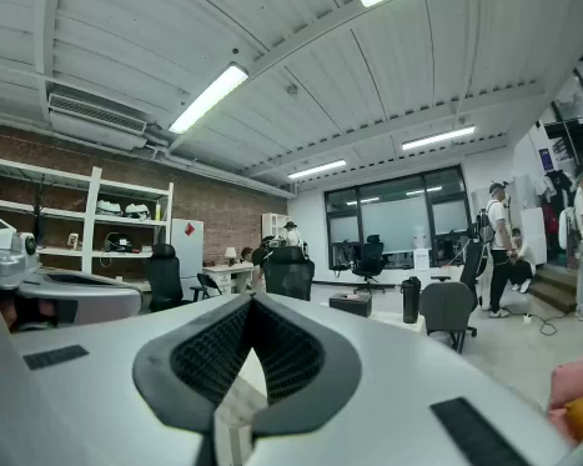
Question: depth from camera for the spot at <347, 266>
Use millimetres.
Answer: 5028 mm

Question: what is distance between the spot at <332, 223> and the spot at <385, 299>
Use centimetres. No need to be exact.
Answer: 245 cm

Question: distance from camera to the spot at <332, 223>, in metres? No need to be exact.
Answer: 5.35 m

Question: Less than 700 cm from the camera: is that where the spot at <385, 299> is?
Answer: yes

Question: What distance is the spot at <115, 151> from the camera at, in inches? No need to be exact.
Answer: 77 in

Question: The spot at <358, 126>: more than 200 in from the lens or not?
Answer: no

